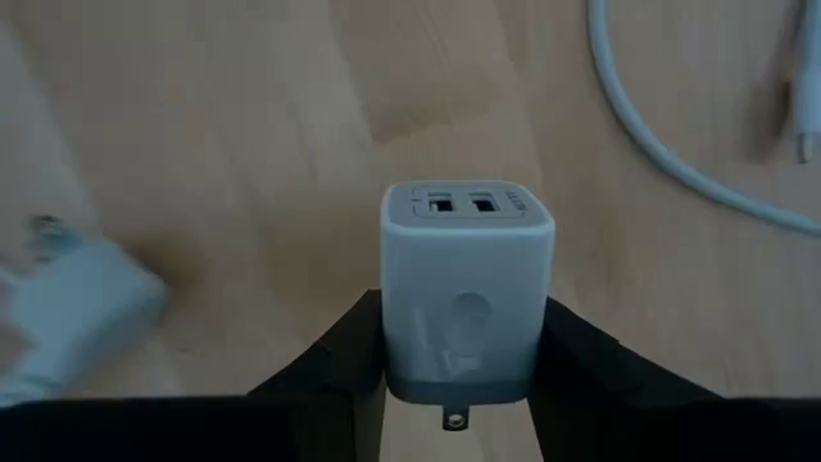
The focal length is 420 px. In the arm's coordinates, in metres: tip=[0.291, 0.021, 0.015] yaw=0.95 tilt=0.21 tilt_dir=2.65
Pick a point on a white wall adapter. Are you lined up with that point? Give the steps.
White wall adapter: pixel (468, 289)
Spot straight below the gripper: (453, 302)
Error right in the image: about 0.000 m
Error up in the image: about 0.014 m
Image right, in the arm's axes = (cos(yaw), sin(yaw)) = (cos(0.95), sin(0.95)) = (0.582, 0.813)
Image up, in the arm's axes = (-sin(yaw), cos(yaw)) = (-0.813, 0.582)
Move = error right * image right + error up * image up = 0.000 * (0.582, 0.813) + 0.014 * (-0.813, 0.582) = (-0.011, 0.008) m
Goal = tip + move = (0.291, 0.021) + (-0.011, 0.008) = (0.280, 0.029) m
Distance to move = sqrt((-0.011)^2 + 0.008^2) = 0.014 m
Lined up (within 0.02 m)? 0.014 < 0.02, so yes
